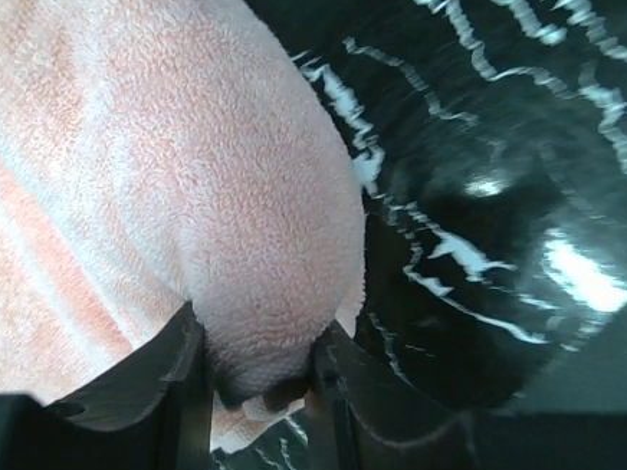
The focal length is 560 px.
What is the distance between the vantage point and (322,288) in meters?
0.111

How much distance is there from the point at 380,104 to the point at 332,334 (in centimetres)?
8.8

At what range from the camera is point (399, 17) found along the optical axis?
6.86 inches

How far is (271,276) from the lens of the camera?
0.106 m

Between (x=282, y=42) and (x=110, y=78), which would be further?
(x=282, y=42)

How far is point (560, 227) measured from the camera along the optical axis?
0.163 m

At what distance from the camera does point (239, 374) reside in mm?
110

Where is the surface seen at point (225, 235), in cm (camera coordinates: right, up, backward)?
(-1.7, 0.0, -10.6)

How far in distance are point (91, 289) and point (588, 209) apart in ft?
0.469

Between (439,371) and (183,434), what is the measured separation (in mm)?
121

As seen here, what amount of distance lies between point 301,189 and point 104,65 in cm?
5.3

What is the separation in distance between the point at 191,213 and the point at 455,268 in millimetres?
91

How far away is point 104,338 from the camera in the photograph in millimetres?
162

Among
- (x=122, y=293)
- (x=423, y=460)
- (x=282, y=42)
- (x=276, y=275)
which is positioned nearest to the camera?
(x=423, y=460)

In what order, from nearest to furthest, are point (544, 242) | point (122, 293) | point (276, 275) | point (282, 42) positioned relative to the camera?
1. point (276, 275)
2. point (122, 293)
3. point (544, 242)
4. point (282, 42)

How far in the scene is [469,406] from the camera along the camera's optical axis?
0.170 metres

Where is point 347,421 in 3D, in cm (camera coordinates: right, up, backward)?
(0.4, -2.4, -7.1)

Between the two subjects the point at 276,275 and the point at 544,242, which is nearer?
the point at 276,275

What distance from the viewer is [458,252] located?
0.170 metres

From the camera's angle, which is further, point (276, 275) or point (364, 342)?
point (364, 342)

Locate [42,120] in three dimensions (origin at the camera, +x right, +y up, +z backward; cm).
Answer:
(-6.4, 2.7, -12.8)

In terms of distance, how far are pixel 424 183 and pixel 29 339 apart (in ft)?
0.447

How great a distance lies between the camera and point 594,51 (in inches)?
6.30
